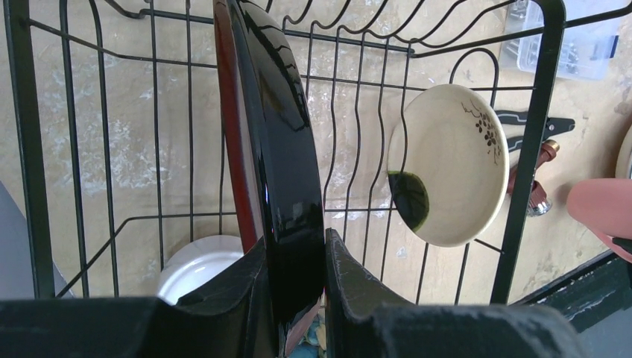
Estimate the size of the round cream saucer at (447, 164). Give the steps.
Physical size ≈ 14.7 cm
Opposite edges: (433, 87), (463, 244)
Size in the image = √((463 − 433)² + (244 − 87)²) = 160 px
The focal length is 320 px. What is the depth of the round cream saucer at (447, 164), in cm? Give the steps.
Distance = focal length × physical size / size in the image = 320 × 14.7 / 160 = 29.4 cm
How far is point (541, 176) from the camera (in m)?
0.465
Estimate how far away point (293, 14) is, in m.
0.305
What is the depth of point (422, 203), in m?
0.333
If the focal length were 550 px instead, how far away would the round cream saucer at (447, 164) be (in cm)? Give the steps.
Distance = focal length × physical size / size in the image = 550 × 14.7 / 160 = 50.5 cm
